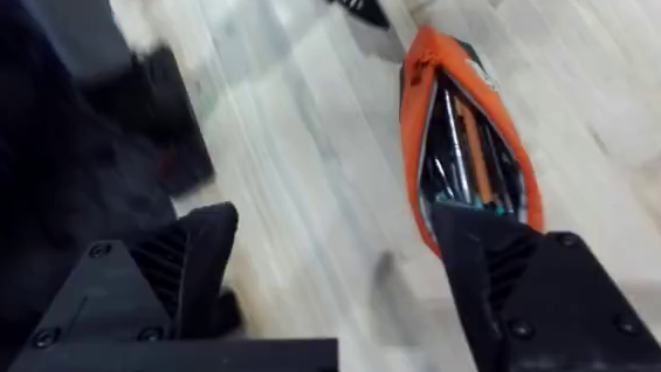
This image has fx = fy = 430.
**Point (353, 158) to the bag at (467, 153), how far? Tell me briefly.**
12.4 cm or so.

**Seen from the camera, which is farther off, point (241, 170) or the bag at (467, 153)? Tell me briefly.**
I think point (241, 170).

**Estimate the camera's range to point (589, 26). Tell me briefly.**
It's 40.3 cm away.

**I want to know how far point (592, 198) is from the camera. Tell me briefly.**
The camera is 38.2 cm from point (592, 198).

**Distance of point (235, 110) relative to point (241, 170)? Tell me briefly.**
Best guess: 7.6 cm.

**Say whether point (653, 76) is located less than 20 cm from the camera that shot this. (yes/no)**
no

